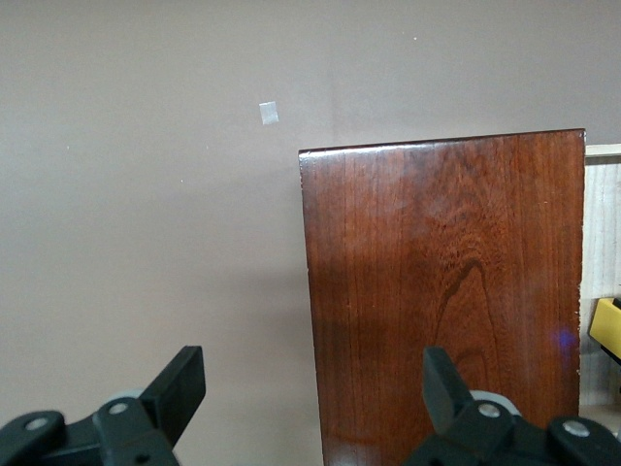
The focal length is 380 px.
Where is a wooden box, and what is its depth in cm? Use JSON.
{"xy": [445, 290], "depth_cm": 35.4}
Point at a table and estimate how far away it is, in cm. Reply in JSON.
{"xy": [147, 194], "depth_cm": 57.2}
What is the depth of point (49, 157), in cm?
57.3
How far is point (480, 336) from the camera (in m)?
0.359
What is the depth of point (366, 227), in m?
0.350
